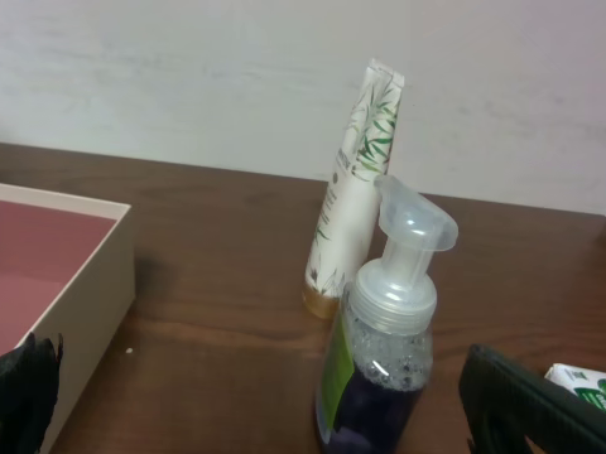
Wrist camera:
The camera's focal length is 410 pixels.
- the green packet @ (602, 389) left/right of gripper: Right
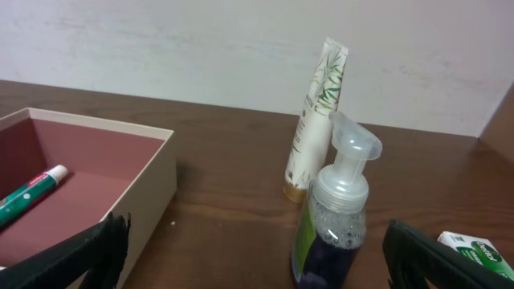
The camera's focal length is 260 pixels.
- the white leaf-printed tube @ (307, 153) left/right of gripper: Right
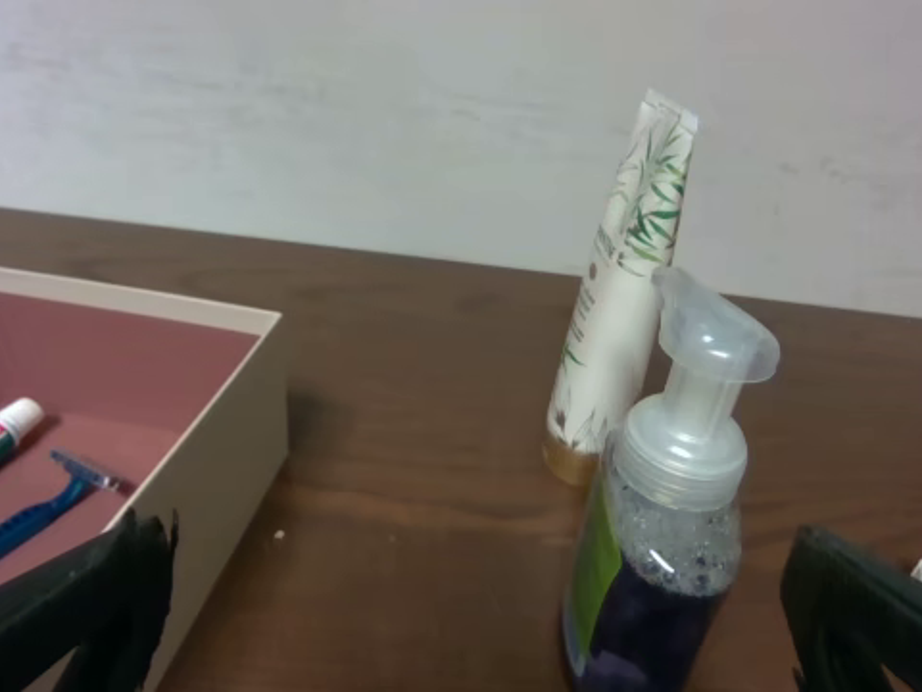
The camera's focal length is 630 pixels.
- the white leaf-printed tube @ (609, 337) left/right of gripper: Right
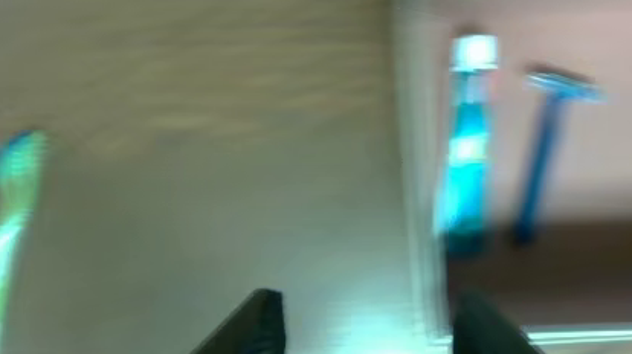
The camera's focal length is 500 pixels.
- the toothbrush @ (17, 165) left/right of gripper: Left
